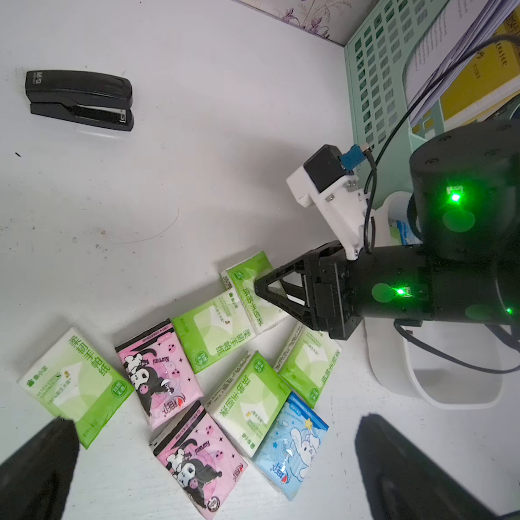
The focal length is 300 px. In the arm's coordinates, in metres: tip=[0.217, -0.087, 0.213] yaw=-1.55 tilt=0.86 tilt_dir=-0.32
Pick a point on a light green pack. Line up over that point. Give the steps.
Light green pack: pixel (75, 384)
Spot straight below the gripper: (144, 392)
Error right in the image ≈ -0.055 m
Error up in the image ≈ 0.007 m
Image right, in the arm's axes = (cos(yaw), sin(yaw)) = (cos(-1.55), sin(-1.55)) = (0.021, -1.000)
Image up, in the arm's axes = (-sin(yaw), cos(yaw)) = (1.000, 0.021)
Move = error right * image right + error up * image up = -0.055 * (0.021, -1.000) + 0.007 * (1.000, 0.021) = (0.006, 0.055) m
Target = tip + move = (0.217, -0.087) + (0.006, 0.055) = (0.223, -0.032) m
Length of the move = sqrt(0.006^2 + 0.055^2) = 0.055 m
Already lined up (within 0.02 m)? 0.055 >= 0.02, so no
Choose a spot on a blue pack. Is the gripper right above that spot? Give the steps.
Blue pack: pixel (284, 457)
Spot straight below the gripper: (144, 392)
Error right in the image ≈ 0.133 m
Error up in the image ≈ -0.057 m
Image right, in the arm's axes = (cos(yaw), sin(yaw)) = (cos(-1.55), sin(-1.55)) = (0.021, -1.000)
Image up, in the arm's axes = (-sin(yaw), cos(yaw)) = (1.000, 0.021)
Move = error right * image right + error up * image up = 0.133 * (0.021, -1.000) + (-0.057) * (1.000, 0.021) = (-0.054, -0.134) m
Target = tip + move = (0.217, -0.087) + (-0.054, -0.134) = (0.163, -0.221) m
Length of the move = sqrt((-0.054)^2 + (-0.134)^2) = 0.144 m
Lined up (within 0.02 m)? 0.144 >= 0.02, so no
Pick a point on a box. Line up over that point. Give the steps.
Box: pixel (246, 404)
Spot straight below the gripper: (144, 392)
Error right in the image ≈ 0.094 m
Error up in the image ≈ -0.012 m
Image right, in the arm's axes = (cos(yaw), sin(yaw)) = (cos(-1.55), sin(-1.55)) = (0.021, -1.000)
Image up, in the arm's axes = (-sin(yaw), cos(yaw)) = (1.000, 0.021)
Move = error right * image right + error up * image up = 0.094 * (0.021, -1.000) + (-0.012) * (1.000, 0.021) = (-0.010, -0.094) m
Target = tip + move = (0.217, -0.087) + (-0.010, -0.094) = (0.207, -0.181) m
Length of the move = sqrt((-0.010)^2 + (-0.094)^2) = 0.095 m
Already lined up (within 0.02 m)? 0.095 >= 0.02, so no
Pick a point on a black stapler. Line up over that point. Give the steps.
Black stapler: pixel (89, 98)
Spot straight below the gripper: (144, 392)
Error right in the image ≈ -0.077 m
Error up in the image ≈ 0.264 m
Image right, in the arm's axes = (cos(yaw), sin(yaw)) = (cos(-1.55), sin(-1.55)) = (0.021, -1.000)
Image up, in the arm's axes = (-sin(yaw), cos(yaw)) = (1.000, 0.021)
Move = error right * image right + error up * image up = -0.077 * (0.021, -1.000) + 0.264 * (1.000, 0.021) = (0.262, 0.083) m
Target = tip + move = (0.217, -0.087) + (0.262, 0.083) = (0.479, -0.004) m
Length of the move = sqrt(0.262^2 + 0.083^2) = 0.275 m
Already lined up (within 0.02 m)? 0.275 >= 0.02, so no
